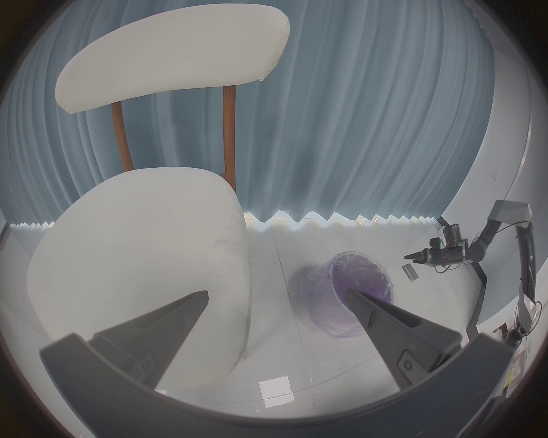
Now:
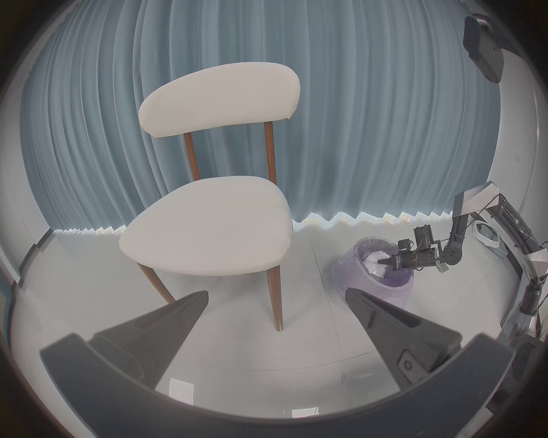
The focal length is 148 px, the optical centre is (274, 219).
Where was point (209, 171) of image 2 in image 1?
[154, 156]
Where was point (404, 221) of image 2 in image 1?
[375, 224]
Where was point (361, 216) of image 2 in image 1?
[334, 217]
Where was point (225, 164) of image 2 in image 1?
[172, 147]
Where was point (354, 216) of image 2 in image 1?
[326, 218]
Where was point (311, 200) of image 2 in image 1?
[280, 197]
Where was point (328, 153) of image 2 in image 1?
[306, 143]
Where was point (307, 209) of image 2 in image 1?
[273, 207]
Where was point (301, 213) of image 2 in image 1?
[266, 211]
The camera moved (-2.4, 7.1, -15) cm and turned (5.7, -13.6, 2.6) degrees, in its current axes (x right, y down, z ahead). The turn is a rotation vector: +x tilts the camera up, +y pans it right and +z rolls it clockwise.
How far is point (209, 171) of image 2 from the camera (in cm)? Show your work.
Match in image 1: (154, 156)
Lens distortion: too large to triangulate
Estimated depth ≈ 74.7 cm
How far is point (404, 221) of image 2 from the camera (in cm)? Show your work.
Match in image 1: (375, 224)
Lens distortion: too large to triangulate
Estimated depth ≈ 95.6 cm
